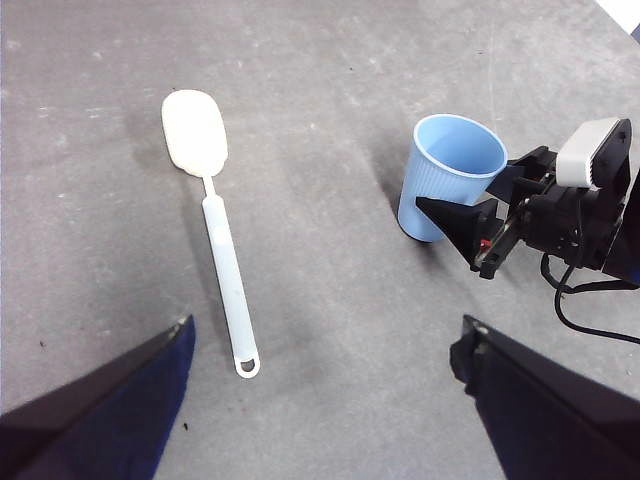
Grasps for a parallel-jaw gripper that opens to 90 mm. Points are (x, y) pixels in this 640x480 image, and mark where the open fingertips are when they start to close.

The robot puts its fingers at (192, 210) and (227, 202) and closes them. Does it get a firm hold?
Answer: Yes

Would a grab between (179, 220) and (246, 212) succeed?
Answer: Yes

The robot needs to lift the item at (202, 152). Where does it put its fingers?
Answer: [[191, 198], [225, 194]]

